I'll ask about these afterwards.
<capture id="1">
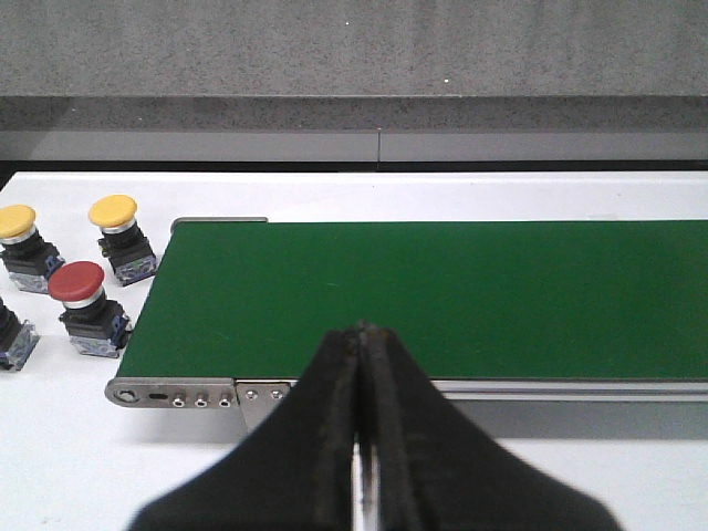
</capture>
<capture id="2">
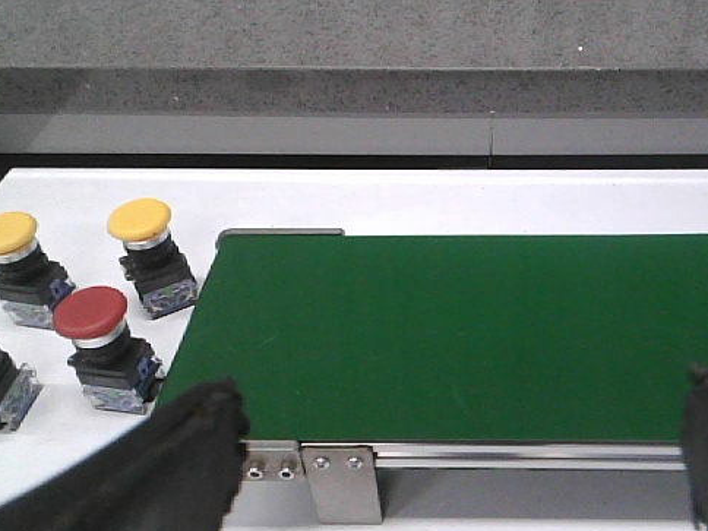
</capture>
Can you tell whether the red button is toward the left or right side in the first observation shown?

left

